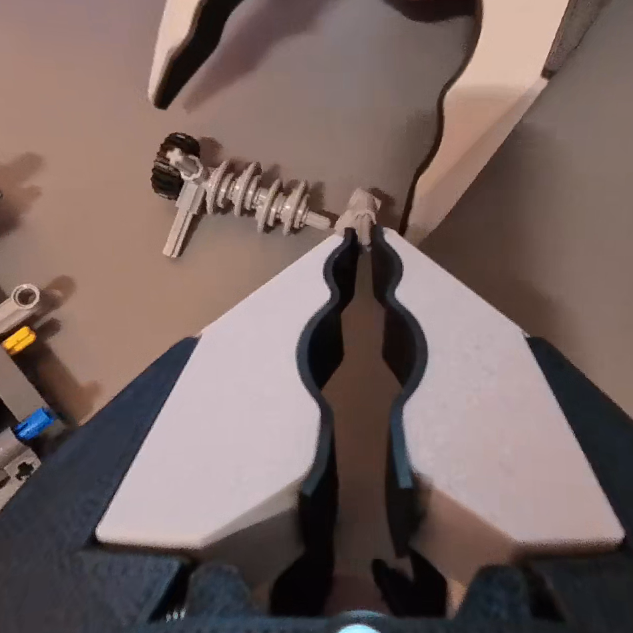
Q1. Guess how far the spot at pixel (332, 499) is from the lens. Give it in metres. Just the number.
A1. 0.082

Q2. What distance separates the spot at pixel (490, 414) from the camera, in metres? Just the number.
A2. 0.078

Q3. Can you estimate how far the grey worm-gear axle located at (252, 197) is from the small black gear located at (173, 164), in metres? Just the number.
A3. 0.025

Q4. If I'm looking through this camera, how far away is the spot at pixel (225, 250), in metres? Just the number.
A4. 0.179

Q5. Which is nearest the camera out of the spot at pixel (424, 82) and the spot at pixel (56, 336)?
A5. spot at pixel (56, 336)

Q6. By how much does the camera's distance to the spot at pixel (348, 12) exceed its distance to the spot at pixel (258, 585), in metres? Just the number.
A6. 0.131

